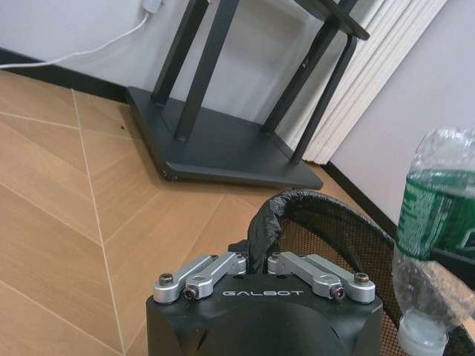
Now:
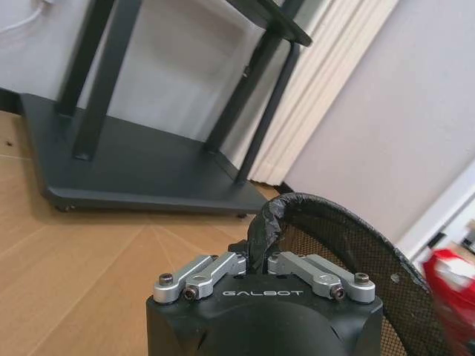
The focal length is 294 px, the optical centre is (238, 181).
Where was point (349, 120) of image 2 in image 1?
[398, 104]
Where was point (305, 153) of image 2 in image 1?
[352, 134]
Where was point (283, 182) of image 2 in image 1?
[329, 161]
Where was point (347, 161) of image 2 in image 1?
[393, 143]
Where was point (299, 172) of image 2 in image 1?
[345, 153]
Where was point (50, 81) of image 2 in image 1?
[145, 74]
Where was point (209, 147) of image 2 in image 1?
[267, 130]
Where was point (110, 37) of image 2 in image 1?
[208, 45]
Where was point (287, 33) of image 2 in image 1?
[344, 27]
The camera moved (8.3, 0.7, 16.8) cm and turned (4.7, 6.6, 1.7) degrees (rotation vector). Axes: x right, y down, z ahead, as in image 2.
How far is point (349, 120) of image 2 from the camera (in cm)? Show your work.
Match in image 1: (398, 104)
Lens distortion: small
Corrected for the turn = (398, 104) rotated by (-4.7, -6.6, -1.7) degrees = (352, 129)
Shift in y = 129 − 120 = 9 px, too small to triangulate
Estimated depth ≈ 127.6 cm
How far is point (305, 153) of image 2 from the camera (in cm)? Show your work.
Match in image 1: (352, 134)
Lens distortion: small
Corrected for the turn = (352, 134) rotated by (-4.7, -6.6, -1.7) degrees = (313, 157)
Shift in x = 313 − 305 = 8 px, too small to triangulate
Estimated depth ≈ 141.4 cm
